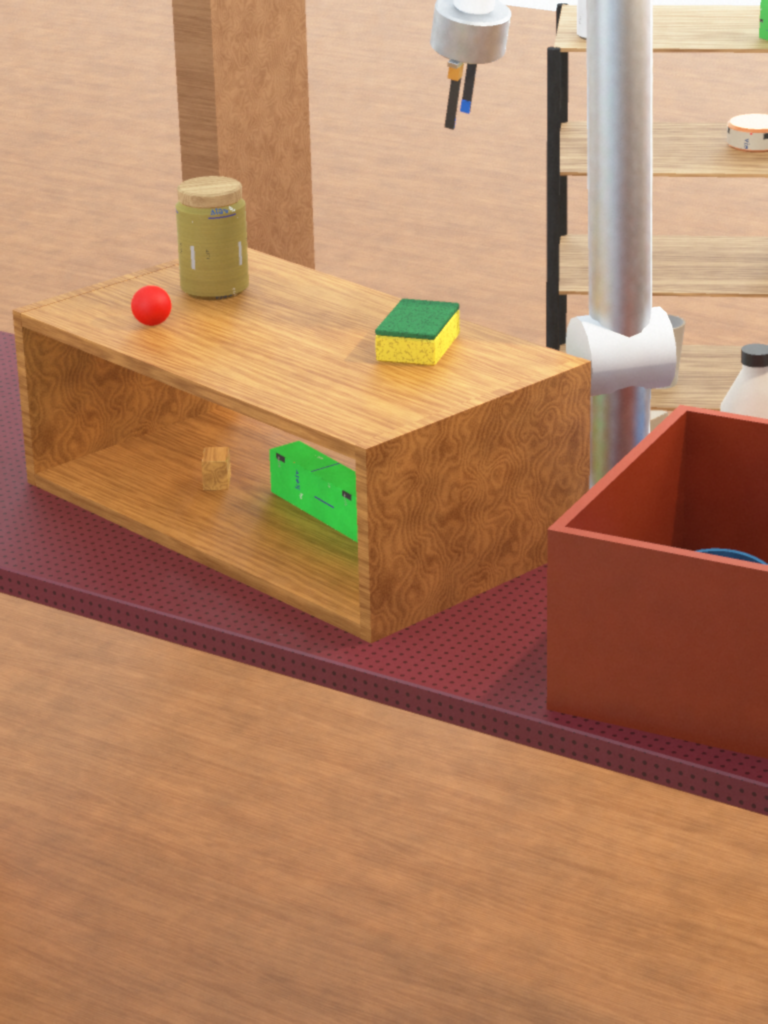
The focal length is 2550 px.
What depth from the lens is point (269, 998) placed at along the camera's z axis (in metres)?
3.019

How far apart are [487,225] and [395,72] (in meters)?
1.351

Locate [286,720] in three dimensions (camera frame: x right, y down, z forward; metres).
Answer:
(-0.139, 0.297, 3.632)

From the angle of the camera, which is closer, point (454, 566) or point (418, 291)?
point (454, 566)

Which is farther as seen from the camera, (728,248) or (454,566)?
(728,248)

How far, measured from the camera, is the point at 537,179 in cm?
596.5

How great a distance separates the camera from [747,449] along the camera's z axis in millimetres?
2324

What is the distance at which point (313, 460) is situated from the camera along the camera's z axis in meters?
2.526

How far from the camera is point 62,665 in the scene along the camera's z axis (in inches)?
149.65

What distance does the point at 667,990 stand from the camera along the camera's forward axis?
301.6cm

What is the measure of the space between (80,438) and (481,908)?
890mm

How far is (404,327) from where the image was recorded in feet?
7.885

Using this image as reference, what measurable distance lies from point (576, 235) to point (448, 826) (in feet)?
3.322

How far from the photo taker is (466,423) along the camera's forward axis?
230.3cm

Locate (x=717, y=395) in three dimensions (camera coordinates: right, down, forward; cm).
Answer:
(49.2, -17.2, 375.9)

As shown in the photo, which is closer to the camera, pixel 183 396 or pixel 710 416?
pixel 710 416

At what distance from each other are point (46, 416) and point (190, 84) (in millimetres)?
1433
